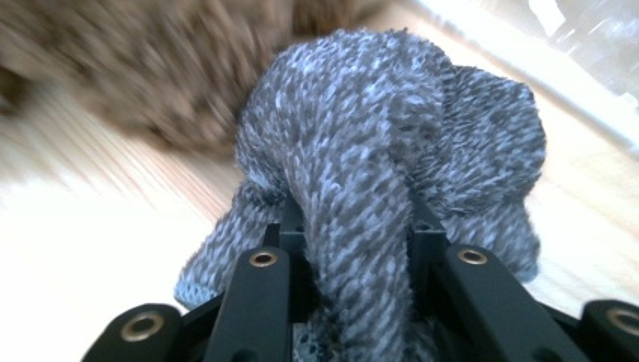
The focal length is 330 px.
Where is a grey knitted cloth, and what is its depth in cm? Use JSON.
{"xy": [374, 122], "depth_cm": 7.6}
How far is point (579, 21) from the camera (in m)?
0.17
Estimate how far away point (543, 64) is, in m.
0.16
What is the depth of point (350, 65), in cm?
8.3
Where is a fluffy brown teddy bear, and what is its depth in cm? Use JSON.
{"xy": [160, 62], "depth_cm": 10.7}
